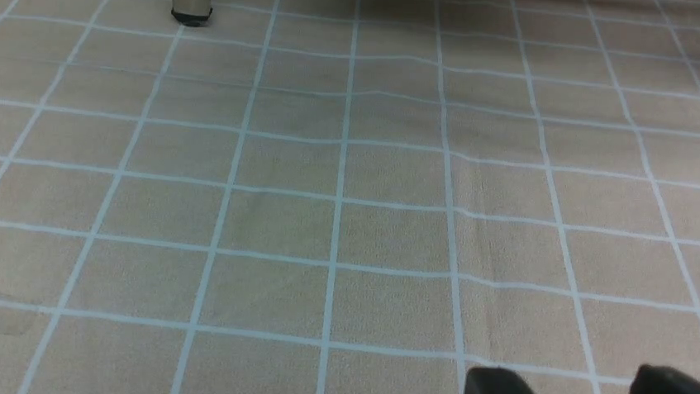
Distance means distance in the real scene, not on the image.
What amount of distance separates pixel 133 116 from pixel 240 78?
0.063 metres

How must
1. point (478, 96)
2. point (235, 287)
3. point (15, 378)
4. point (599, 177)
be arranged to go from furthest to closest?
point (478, 96), point (599, 177), point (235, 287), point (15, 378)

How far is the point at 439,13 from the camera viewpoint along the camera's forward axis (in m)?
0.461

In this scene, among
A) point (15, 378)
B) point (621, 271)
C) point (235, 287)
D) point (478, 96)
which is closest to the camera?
point (15, 378)

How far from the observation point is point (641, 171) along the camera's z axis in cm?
36.6

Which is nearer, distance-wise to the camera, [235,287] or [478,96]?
[235,287]

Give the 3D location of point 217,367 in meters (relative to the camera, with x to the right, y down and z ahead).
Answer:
(-0.045, 0.059, 0.252)

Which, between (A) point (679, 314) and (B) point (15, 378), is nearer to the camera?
(B) point (15, 378)

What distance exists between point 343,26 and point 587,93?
138mm

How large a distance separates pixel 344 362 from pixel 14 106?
0.206m

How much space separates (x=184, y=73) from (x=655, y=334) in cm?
24.9

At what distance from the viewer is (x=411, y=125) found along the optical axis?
37.3 centimetres

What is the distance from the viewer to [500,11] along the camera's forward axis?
471mm

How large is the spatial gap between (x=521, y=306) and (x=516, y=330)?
0.51 inches

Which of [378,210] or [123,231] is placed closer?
[123,231]

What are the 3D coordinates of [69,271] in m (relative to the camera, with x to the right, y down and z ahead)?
(-0.106, 0.028, 0.275)

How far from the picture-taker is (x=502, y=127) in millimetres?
380

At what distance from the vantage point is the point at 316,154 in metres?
0.347

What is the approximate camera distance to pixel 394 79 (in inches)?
15.83

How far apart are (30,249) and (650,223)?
261mm

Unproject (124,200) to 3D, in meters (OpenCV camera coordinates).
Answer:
(-0.095, 0.001, 0.308)

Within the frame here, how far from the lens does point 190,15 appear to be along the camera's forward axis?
1.365 feet

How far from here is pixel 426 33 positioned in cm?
44.2
